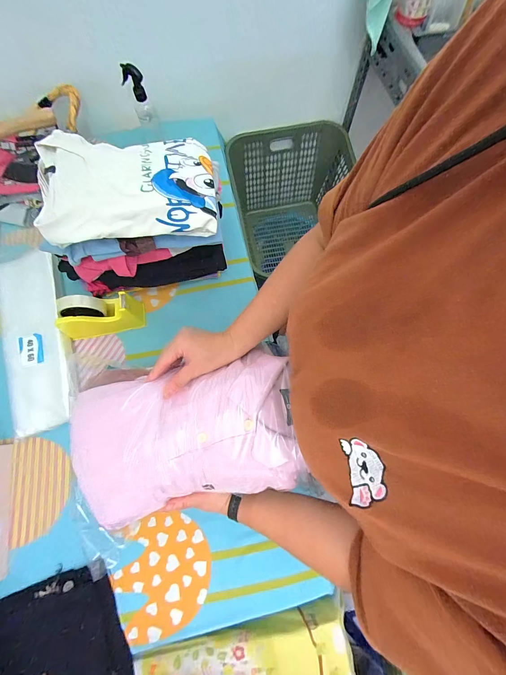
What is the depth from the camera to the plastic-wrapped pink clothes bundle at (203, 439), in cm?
38.3
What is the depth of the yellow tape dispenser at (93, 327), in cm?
56.4
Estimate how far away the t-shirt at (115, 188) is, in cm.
49.3
